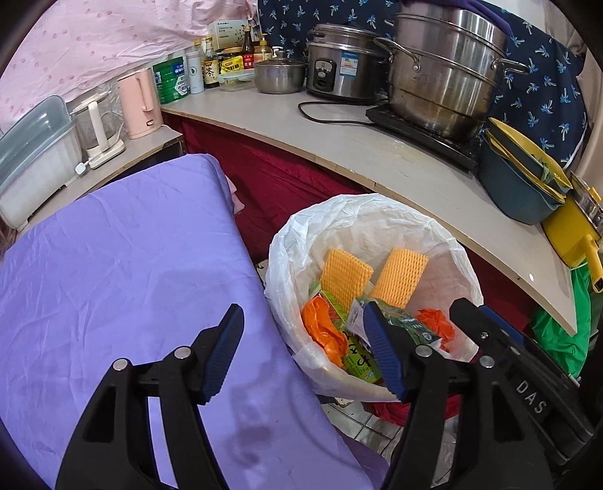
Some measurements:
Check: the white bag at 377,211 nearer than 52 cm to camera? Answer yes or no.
yes
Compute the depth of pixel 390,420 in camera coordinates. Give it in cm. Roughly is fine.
approximately 62 cm
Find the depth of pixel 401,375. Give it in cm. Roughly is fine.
approximately 7 cm
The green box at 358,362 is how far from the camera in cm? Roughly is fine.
approximately 21 cm
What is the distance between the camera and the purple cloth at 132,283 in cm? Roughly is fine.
approximately 24 cm
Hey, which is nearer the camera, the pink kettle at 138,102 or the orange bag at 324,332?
the orange bag
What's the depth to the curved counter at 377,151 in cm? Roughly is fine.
approximately 40 cm
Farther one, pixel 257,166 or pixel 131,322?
pixel 257,166
